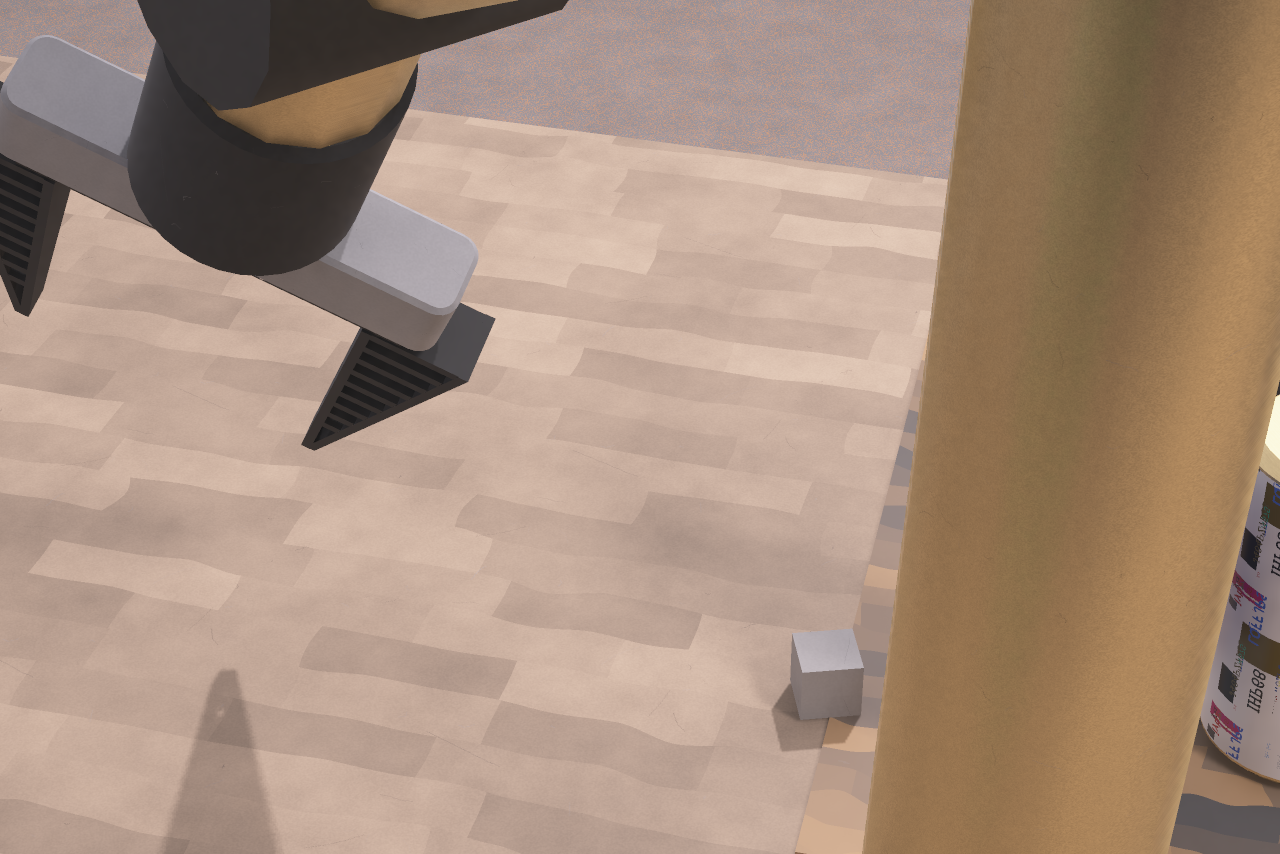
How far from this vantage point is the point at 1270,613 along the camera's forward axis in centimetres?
78.7

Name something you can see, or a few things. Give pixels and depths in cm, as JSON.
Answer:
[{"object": "block", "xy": [826, 674], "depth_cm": 84.0}]

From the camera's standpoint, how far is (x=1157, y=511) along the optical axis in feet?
1.439

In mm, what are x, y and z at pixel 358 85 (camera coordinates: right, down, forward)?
(-72, -87, 633)

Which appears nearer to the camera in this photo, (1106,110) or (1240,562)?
(1106,110)

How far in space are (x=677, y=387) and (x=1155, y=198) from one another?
62.6cm

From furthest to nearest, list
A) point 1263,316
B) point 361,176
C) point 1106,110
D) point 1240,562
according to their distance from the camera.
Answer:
point 1240,562 → point 361,176 → point 1263,316 → point 1106,110

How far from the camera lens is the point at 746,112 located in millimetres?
2821

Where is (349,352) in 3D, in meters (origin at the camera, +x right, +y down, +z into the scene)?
(-0.092, -0.024, 0.791)

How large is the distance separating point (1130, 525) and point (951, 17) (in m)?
2.650

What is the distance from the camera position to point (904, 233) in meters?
1.121

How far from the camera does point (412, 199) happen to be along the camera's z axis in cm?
114.8

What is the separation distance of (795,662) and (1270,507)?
0.173 meters

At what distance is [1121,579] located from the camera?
1.469 feet

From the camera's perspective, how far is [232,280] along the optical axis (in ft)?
3.574

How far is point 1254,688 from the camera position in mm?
805

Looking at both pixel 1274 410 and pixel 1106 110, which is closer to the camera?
pixel 1106 110

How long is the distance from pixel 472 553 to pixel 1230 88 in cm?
57.2
